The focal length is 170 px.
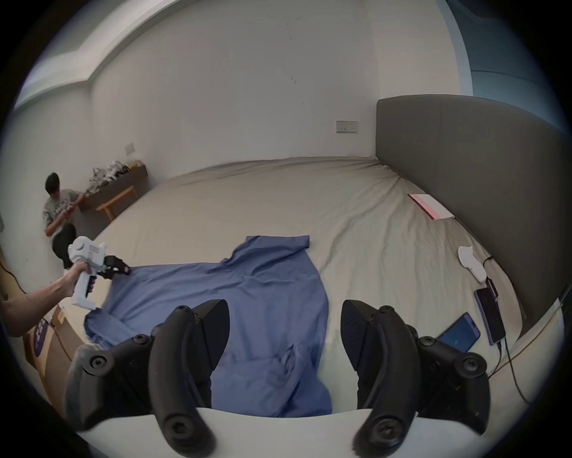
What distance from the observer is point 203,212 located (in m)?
0.683

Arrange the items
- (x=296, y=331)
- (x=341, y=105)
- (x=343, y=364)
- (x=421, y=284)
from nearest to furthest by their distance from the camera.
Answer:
(x=343, y=364) → (x=296, y=331) → (x=421, y=284) → (x=341, y=105)

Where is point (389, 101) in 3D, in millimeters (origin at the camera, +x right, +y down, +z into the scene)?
(686, -846, 766)

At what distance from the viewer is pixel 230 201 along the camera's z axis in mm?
738

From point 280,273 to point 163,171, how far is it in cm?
173.4

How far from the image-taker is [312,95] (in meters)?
0.996

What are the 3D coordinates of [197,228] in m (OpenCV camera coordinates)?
(-0.330, -0.002, 0.577)

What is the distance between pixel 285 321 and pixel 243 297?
10.6cm

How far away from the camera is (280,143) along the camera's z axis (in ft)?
4.058

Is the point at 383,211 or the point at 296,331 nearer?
the point at 296,331

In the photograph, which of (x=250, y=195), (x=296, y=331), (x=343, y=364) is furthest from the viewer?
(x=250, y=195)

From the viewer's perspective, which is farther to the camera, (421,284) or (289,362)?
(421,284)

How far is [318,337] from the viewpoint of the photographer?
0.830ft

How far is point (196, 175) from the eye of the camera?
1.238 metres

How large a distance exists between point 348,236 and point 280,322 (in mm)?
304

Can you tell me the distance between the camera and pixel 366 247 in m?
0.417

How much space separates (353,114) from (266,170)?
2.713ft

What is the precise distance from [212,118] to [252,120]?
1.114 feet

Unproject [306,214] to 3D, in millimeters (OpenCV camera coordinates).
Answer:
(72, -52, 583)

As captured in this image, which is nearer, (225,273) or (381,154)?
(225,273)

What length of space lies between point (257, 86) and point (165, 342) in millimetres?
1460

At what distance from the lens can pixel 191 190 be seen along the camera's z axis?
95.5 cm

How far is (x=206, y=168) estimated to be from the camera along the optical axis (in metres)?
1.358
